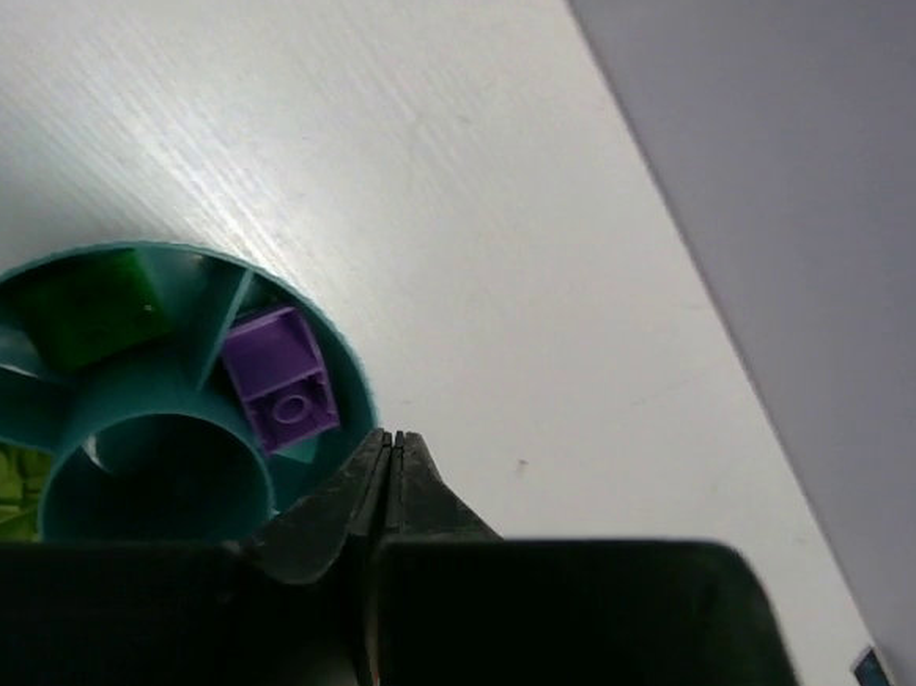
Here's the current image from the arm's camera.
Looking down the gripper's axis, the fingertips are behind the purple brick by 64 millimetres.
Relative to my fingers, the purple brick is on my left.
